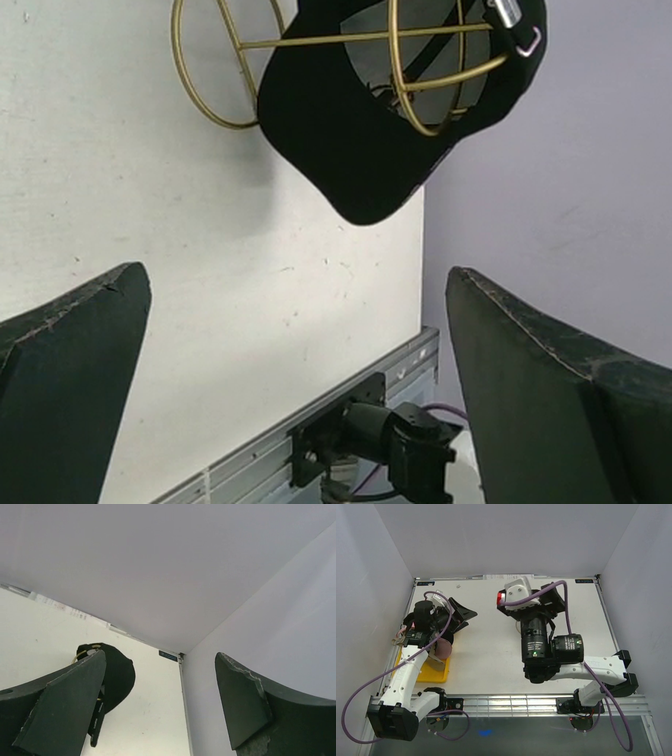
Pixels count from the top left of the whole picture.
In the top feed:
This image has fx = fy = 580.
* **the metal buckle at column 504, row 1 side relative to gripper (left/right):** right
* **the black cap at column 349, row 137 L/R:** right
